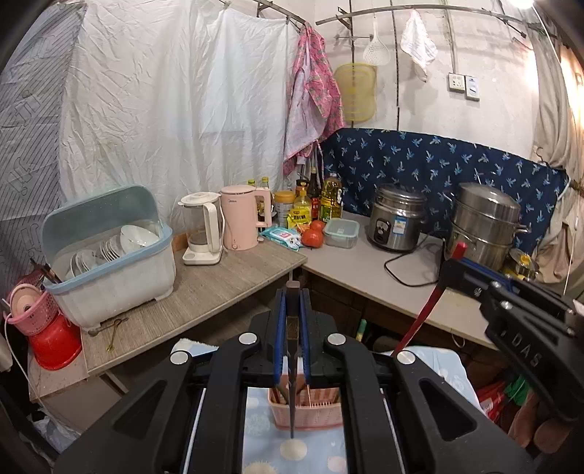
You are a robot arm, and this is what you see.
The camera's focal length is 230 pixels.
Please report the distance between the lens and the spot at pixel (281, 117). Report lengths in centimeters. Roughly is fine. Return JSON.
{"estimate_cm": 103}

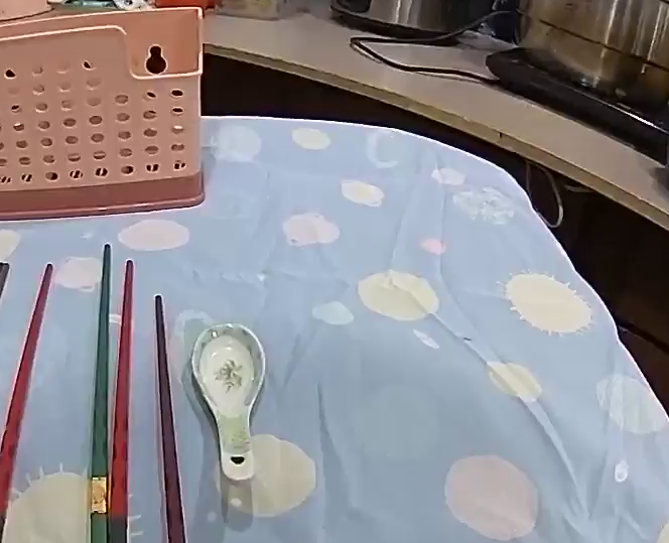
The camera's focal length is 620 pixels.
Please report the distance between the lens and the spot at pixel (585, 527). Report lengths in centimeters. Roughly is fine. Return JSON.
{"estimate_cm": 26}

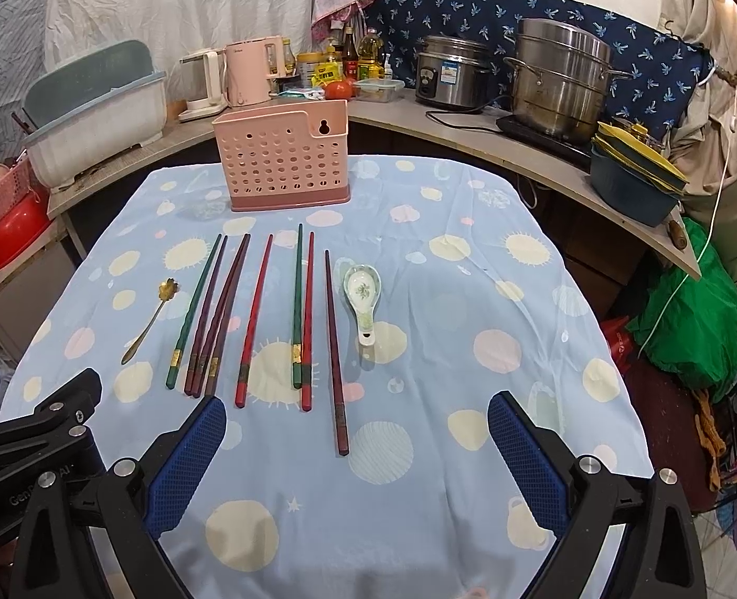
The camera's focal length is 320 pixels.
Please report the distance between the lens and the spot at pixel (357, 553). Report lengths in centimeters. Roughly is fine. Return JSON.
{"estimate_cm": 16}

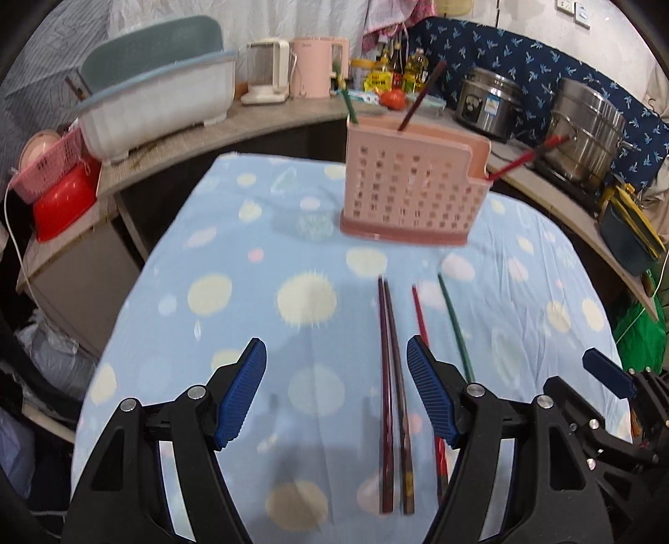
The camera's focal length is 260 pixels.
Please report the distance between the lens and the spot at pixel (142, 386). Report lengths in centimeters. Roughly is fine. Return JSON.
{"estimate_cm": 17}

